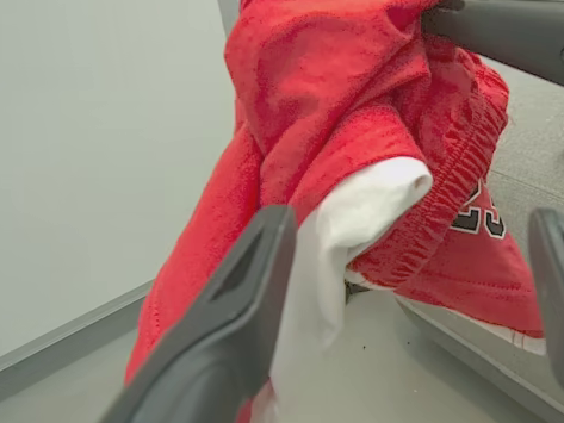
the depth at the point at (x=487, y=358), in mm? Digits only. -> 621
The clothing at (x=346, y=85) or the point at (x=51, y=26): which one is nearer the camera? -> clothing at (x=346, y=85)
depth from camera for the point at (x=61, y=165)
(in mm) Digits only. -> 810
